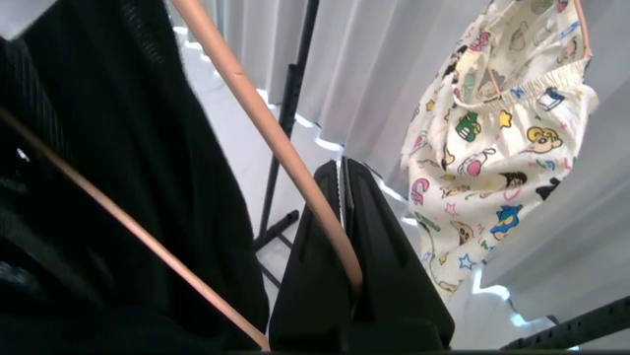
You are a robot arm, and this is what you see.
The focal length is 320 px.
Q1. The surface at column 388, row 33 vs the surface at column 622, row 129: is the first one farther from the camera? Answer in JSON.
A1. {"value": true}

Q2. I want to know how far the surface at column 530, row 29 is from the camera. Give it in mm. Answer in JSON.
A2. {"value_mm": 442}

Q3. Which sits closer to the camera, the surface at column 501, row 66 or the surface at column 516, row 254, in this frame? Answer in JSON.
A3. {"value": "surface at column 501, row 66"}

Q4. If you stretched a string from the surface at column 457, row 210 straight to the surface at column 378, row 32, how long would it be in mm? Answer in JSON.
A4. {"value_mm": 1039}

